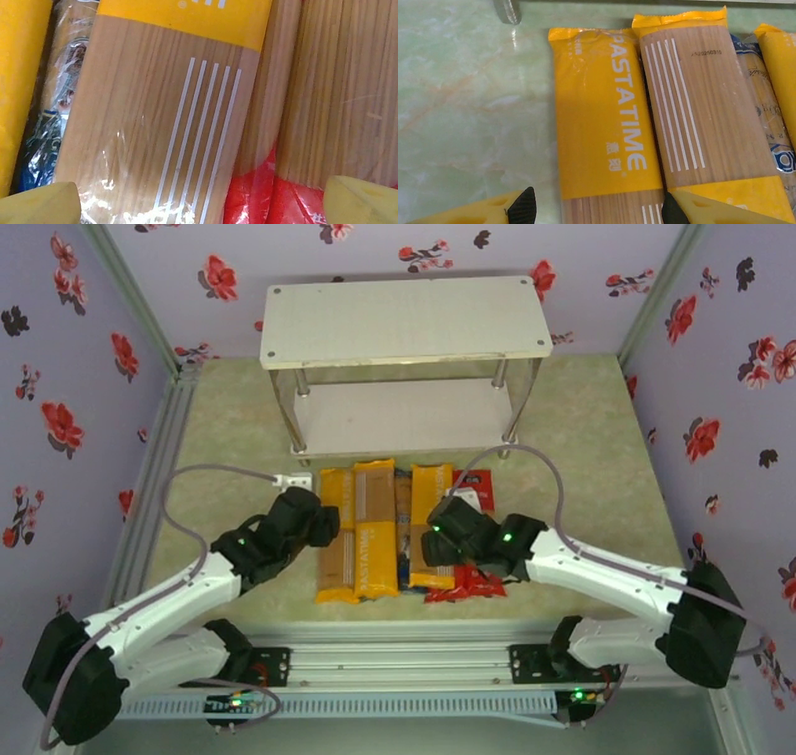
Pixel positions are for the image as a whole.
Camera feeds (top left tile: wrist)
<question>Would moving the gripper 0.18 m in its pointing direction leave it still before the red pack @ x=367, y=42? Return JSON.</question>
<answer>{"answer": false}</answer>
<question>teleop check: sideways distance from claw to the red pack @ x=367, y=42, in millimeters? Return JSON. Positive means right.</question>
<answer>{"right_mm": 86}</answer>
